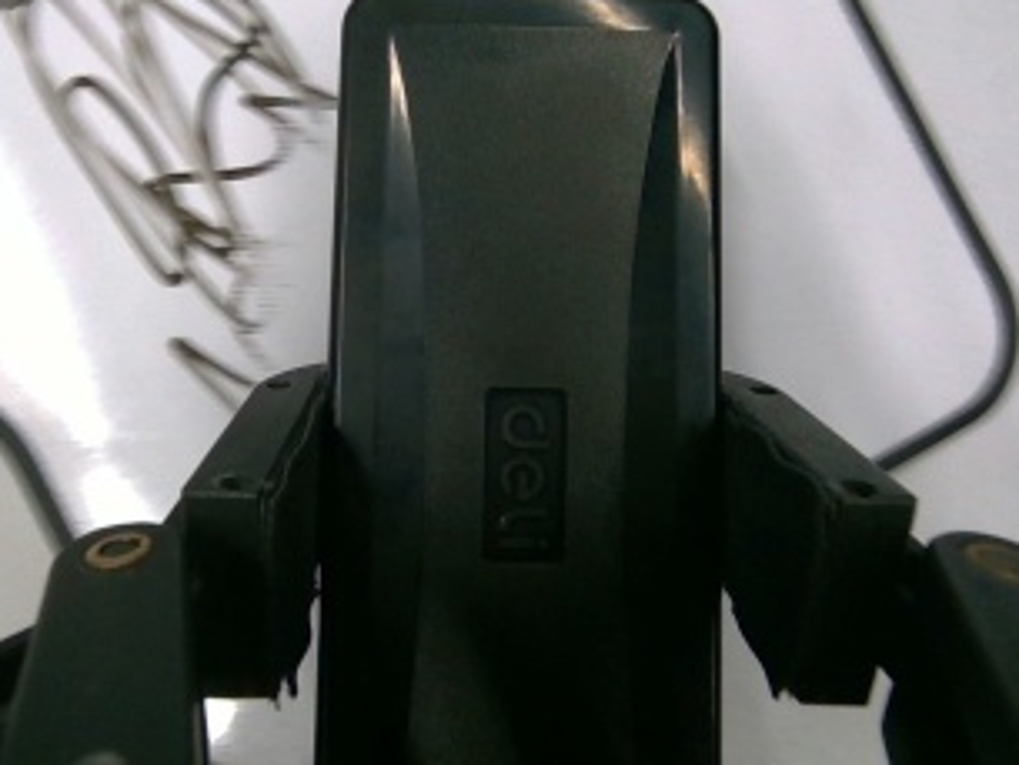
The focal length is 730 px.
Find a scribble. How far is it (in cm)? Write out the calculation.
Pixel: (138, 18)
Opposite edges: (94, 184), (298, 69)
Apparent span = sqrt((298 - 94)^2 + (184 - 69)^2) = 234 px
Physical span ≈ 3.8 cm
Depth = focal length * physical span / apparent span = 730 * 3.8 / 234 = 11.9 cm
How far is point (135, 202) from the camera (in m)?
0.115
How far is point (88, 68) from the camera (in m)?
0.116
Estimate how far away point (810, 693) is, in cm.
6.6
